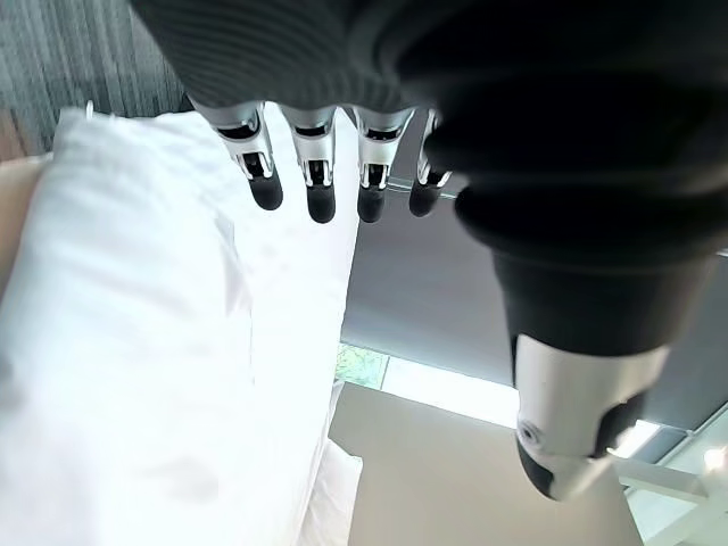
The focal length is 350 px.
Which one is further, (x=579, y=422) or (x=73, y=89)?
(x=73, y=89)

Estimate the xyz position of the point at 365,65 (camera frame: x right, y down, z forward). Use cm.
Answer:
(-0.1, -3.8, 6.0)

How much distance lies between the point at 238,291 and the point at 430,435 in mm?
1529

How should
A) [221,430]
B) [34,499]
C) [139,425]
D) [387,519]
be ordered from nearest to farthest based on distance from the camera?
[34,499] < [139,425] < [221,430] < [387,519]

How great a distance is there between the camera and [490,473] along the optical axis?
5.034 feet

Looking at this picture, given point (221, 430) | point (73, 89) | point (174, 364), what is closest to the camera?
point (174, 364)

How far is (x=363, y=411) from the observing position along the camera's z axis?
1706 millimetres

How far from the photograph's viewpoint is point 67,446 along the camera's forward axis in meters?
0.186

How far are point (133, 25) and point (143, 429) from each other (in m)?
0.971

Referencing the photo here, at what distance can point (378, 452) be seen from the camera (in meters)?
1.548

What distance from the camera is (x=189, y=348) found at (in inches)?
10.48

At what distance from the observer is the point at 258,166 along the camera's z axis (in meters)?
0.146

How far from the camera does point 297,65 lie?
64 mm

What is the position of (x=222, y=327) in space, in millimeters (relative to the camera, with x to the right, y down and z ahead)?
(-125, 28, 298)

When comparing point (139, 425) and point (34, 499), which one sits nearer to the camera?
point (34, 499)

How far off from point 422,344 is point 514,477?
76.3cm

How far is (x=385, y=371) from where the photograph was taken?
206.5cm

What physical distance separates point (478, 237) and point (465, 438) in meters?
1.792

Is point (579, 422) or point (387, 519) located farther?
point (387, 519)

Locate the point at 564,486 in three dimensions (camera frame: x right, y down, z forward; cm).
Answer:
(4.5, 4.5, 8.4)

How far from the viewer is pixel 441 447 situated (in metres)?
1.607

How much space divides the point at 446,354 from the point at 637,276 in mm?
2008

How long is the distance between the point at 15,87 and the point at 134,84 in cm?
30.1
